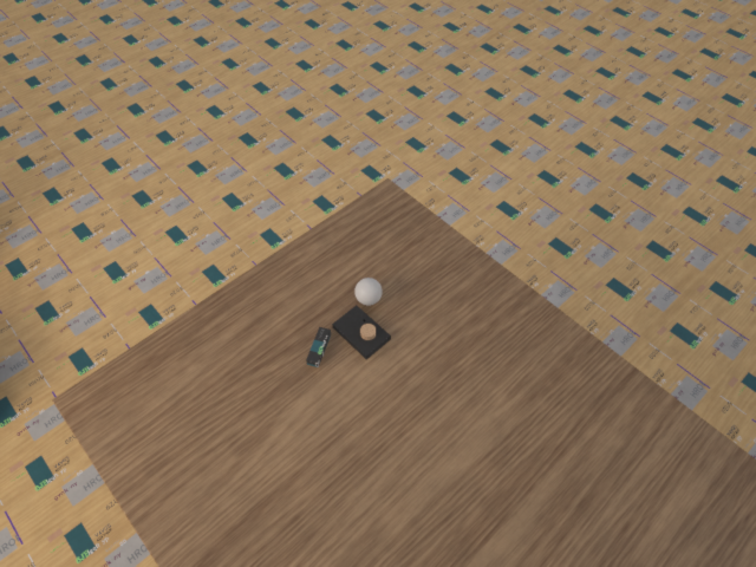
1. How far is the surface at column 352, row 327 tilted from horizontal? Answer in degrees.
0
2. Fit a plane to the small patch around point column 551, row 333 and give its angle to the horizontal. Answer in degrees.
0
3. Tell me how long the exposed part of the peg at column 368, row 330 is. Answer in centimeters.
1.3
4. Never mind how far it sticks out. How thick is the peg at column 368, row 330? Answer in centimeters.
3.1
